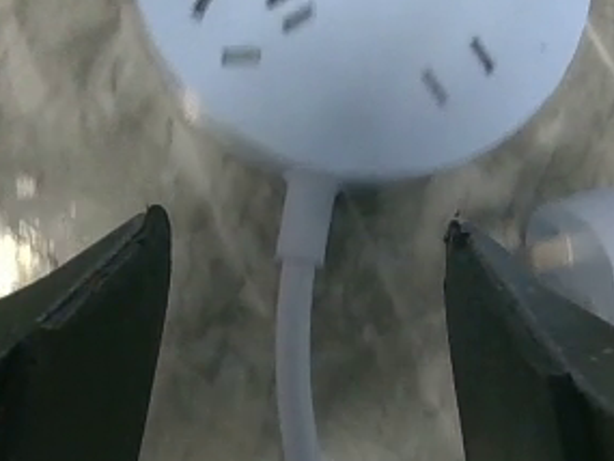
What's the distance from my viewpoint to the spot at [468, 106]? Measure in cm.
Approximately 17.4 cm.
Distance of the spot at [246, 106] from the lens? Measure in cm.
It's about 16.7 cm away.
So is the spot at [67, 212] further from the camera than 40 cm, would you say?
Nope
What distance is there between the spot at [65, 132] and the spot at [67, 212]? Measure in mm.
The distance is about 18 mm.
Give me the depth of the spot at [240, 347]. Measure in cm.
About 19.5 cm.
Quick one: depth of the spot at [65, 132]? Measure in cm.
Close to 19.0 cm.
